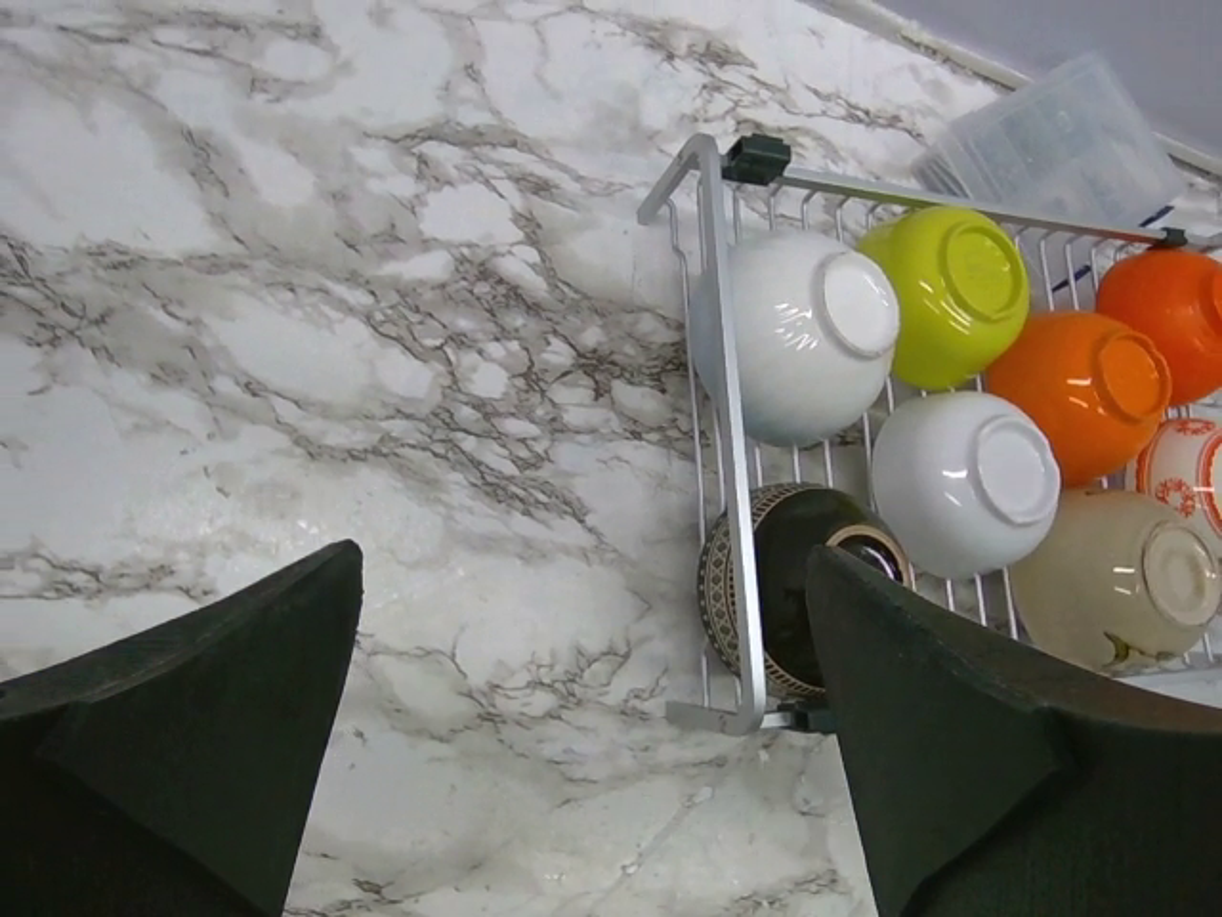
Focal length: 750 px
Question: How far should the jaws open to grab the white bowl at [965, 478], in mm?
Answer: Around 97 mm, I'd say.

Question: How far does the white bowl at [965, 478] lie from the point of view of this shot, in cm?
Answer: It's roughly 39.1 cm from the lens.

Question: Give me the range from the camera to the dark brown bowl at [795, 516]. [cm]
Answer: That's 35.9 cm.

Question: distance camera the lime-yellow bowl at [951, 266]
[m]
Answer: Around 0.411 m.

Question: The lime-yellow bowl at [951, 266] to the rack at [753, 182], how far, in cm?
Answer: approx 11.9 cm

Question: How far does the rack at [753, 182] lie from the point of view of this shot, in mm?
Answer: Roughly 421 mm from the viewpoint.

